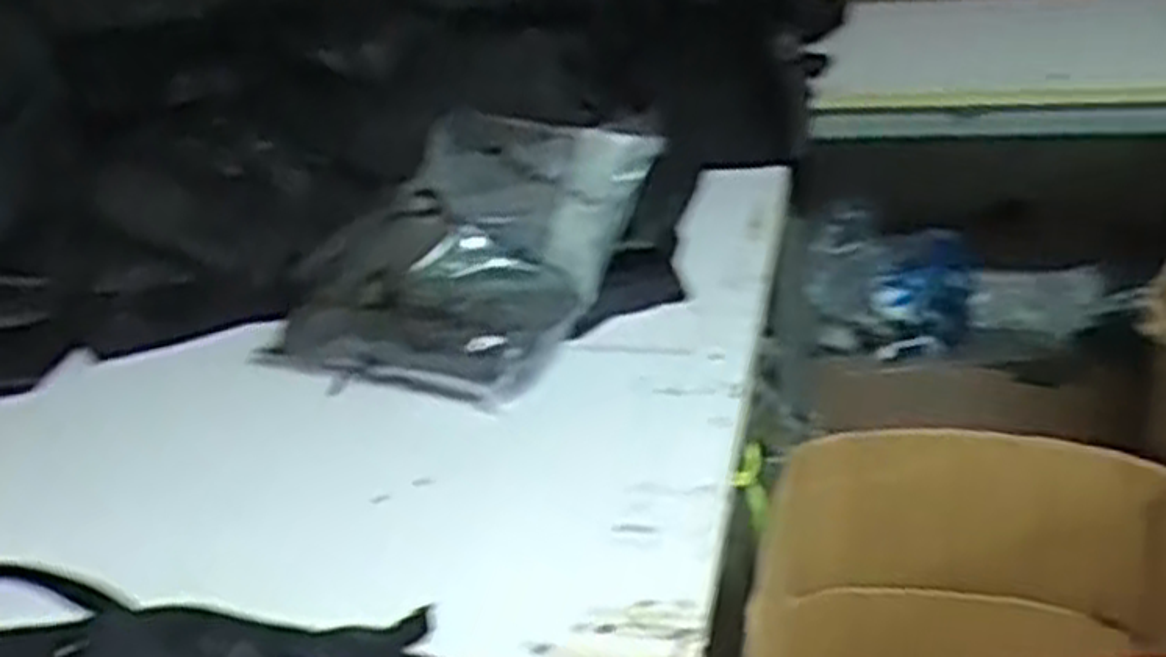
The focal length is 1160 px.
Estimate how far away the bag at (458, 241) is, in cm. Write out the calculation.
Edge pixels: (254, 360), (662, 138)
Actual size ≈ 42.3 cm
Size in the image = √((662 - 254)² + (360 - 138)²) = 464 px
Distance from the camera = focal length × actual size / size in the image = 1160 × 42.3 / 464 = 105.8 cm
